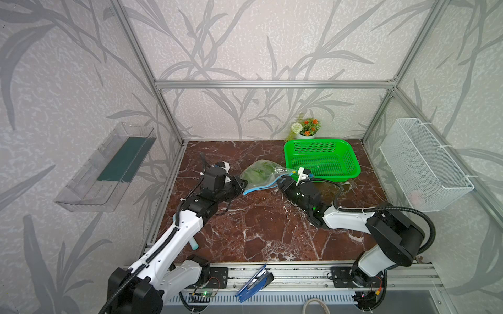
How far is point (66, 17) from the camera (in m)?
0.556
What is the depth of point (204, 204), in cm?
55.3
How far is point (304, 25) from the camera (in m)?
0.789
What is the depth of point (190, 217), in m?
0.520
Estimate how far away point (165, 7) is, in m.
0.738
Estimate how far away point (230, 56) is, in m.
0.878
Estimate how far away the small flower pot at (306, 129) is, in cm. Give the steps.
Edges: (303, 119), (309, 139)
Real size ~ 11.8 cm
Size in pixels = sqrt((309 - 303)**2 + (139 - 119)**2) = 21 px
Focal length ~ 190 px
Depth = focal length * real size / size in pixels = 190 * 11.8 / 21 = 106.8 cm
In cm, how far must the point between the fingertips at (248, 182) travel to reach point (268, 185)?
8.3
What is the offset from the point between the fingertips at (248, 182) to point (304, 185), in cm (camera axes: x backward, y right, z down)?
10.7, 20.5, -0.6
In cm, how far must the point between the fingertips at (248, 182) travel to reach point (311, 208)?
26.7
